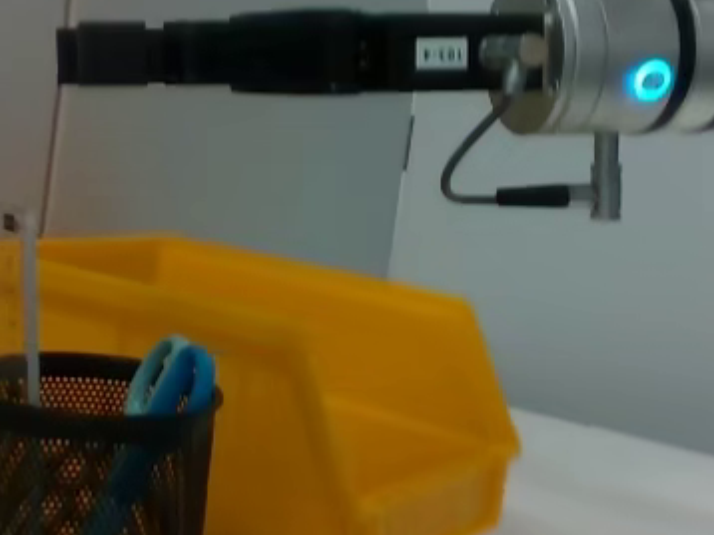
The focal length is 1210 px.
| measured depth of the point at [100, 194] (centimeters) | 64 |
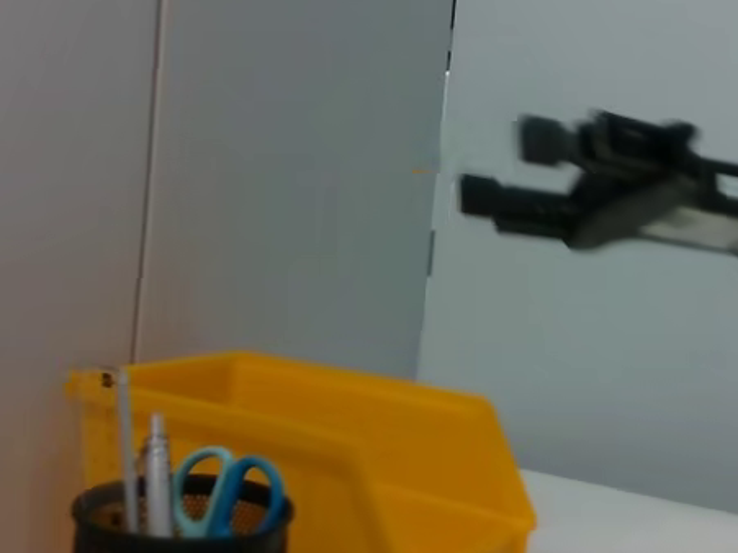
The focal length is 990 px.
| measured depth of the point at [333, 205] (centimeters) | 79 |
